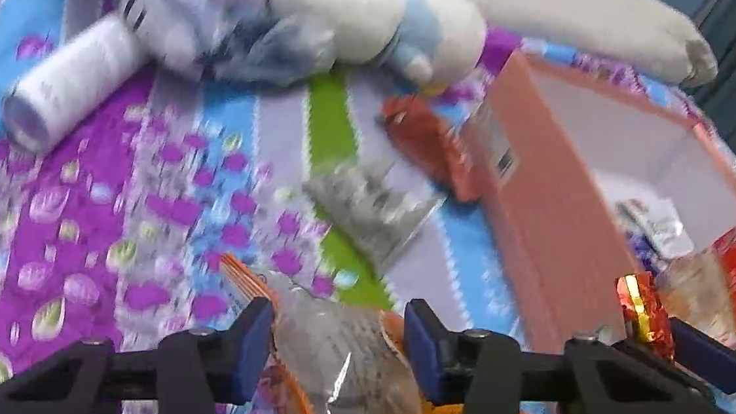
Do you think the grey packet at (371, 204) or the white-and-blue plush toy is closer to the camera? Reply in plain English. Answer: In the comparison between the grey packet at (371, 204) and the white-and-blue plush toy, the closer to the camera is the grey packet.
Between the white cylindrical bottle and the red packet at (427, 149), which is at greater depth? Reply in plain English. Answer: In terms of distance to the camera, between the white cylindrical bottle and the red packet at (427, 149) the larger belongs to the red packet.
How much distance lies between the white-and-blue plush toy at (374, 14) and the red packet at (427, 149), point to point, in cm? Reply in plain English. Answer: The vector from the white-and-blue plush toy to the red packet at (427, 149) has a length of 14.0 centimetres.
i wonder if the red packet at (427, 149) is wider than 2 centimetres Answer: Yes
